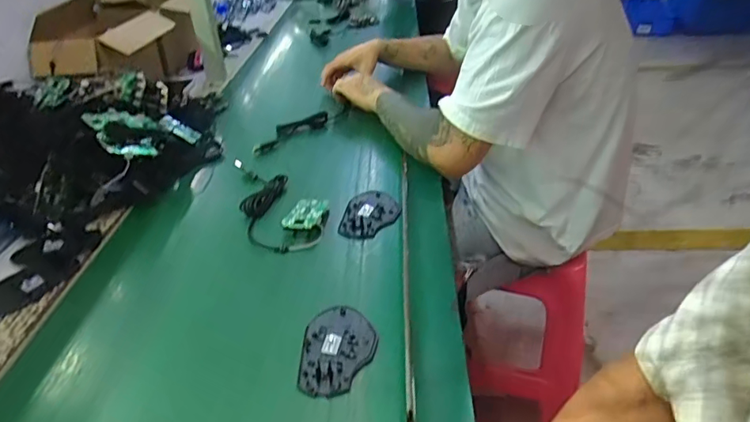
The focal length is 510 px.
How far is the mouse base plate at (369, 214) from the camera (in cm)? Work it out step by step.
Edges: (342, 214), (401, 214)
Real size ≈ 7.9 cm
Size in the image = 401 − 342 = 59 px
Depth = focal length × real size ÷ size in the image = 510 × 7.9 ÷ 59 = 68.3 cm
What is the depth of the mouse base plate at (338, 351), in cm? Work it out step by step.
Edges: (338, 305), (337, 395)
Real size ≈ 8.9 cm
Size in the image = √((338 − 337)² + (395 − 305)²) = 90 px
Depth = focal length × real size ÷ size in the image = 510 × 8.9 ÷ 90 = 50.4 cm
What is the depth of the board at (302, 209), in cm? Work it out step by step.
Edges: (240, 206), (328, 206)
Real size ≈ 12.9 cm
Size in the image = 328 − 240 = 88 px
Depth = focal length × real size ÷ size in the image = 510 × 12.9 ÷ 88 = 74.8 cm
